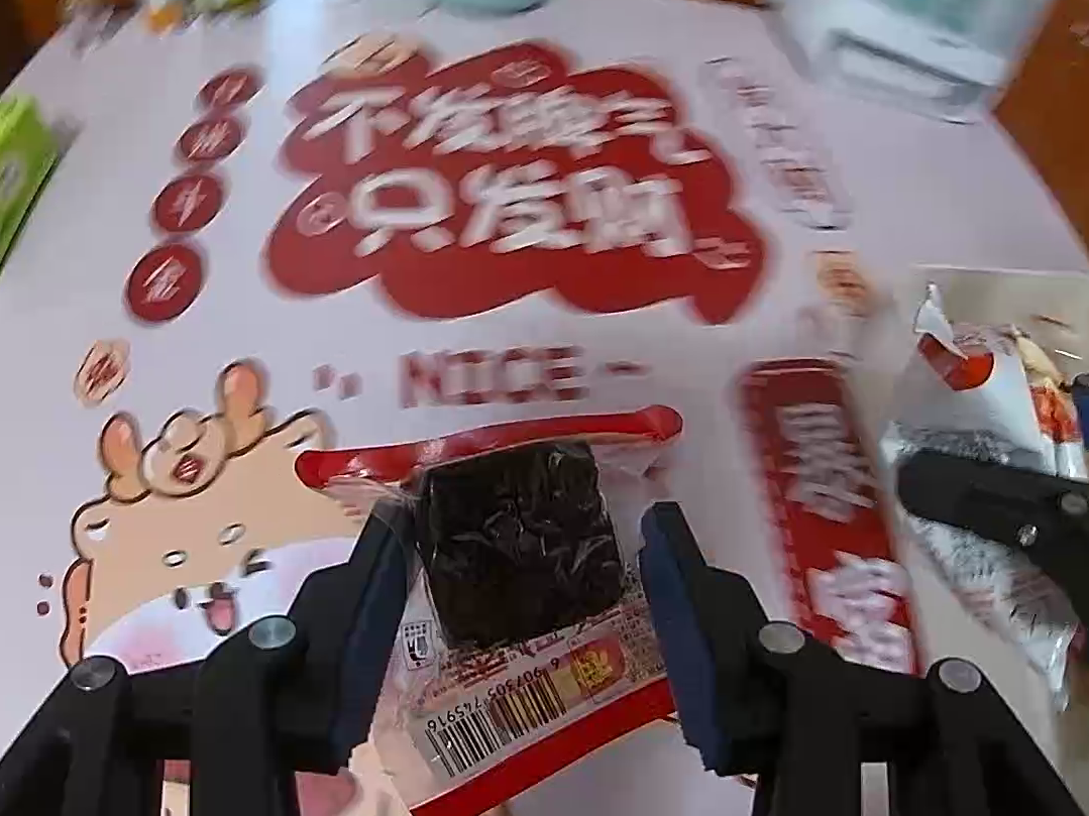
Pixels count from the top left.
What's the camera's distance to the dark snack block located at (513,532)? Estimated at 4.5 inches.
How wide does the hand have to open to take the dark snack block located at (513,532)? Just about 1.4 inches.
